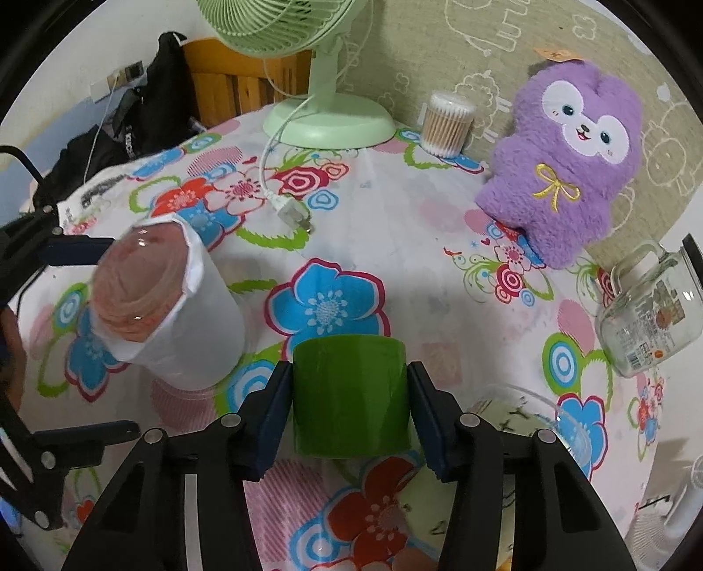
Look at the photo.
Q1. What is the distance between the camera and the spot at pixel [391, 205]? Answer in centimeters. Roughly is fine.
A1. approx. 22 cm

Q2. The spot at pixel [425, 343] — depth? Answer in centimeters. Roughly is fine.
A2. approx. 16 cm

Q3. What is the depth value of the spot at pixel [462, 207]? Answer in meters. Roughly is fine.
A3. approx. 0.23 m

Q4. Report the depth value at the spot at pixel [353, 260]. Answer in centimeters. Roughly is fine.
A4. approx. 19 cm

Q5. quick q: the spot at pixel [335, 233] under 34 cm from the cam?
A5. yes

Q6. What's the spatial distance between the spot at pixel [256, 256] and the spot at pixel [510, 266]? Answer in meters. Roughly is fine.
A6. approx. 0.21 m

